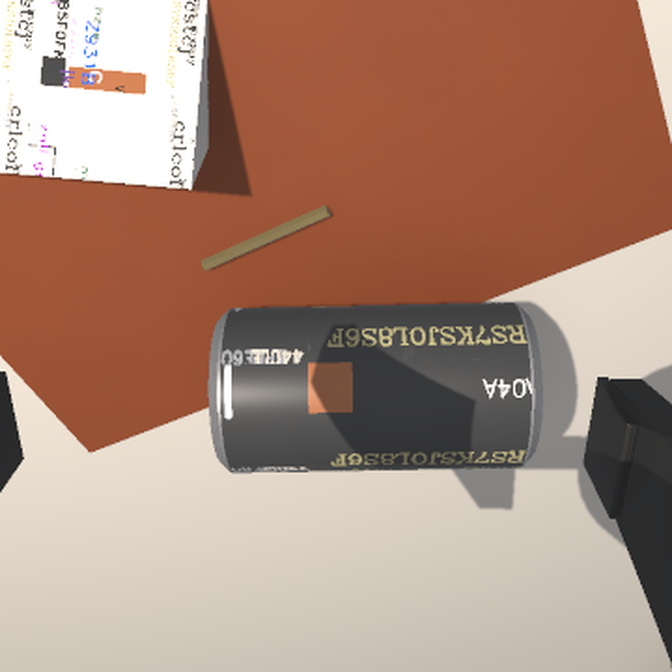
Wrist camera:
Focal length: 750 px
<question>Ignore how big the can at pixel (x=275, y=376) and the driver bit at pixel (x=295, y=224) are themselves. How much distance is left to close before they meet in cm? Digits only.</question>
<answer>1.8</answer>
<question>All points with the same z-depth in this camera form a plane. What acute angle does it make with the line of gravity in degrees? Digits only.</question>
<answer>55</answer>
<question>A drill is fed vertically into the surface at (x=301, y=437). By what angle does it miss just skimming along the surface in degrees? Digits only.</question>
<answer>85</answer>
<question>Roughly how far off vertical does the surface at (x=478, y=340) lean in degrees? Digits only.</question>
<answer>21</answer>
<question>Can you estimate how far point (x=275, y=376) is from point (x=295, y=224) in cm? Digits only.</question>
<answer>6.2</answer>
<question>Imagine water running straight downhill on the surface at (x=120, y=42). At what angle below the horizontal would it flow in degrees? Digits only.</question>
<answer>36</answer>
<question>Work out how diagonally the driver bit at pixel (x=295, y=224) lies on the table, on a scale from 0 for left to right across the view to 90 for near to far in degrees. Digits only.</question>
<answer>26</answer>
